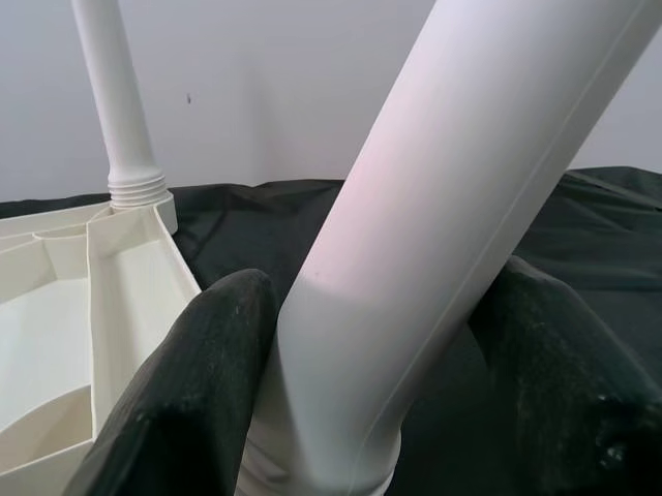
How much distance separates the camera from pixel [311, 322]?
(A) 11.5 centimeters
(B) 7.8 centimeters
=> (B)
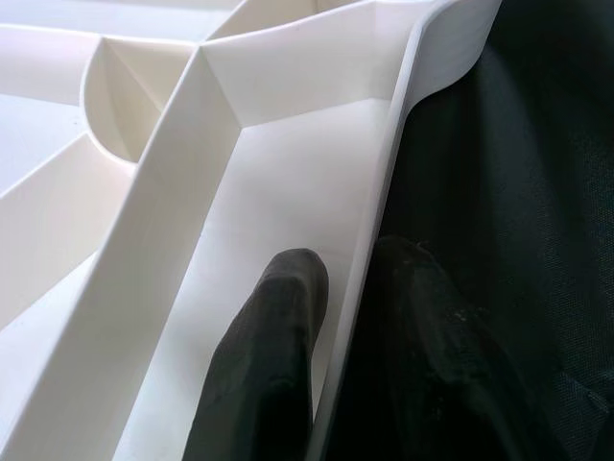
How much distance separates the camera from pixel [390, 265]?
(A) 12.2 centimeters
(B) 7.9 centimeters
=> (B)
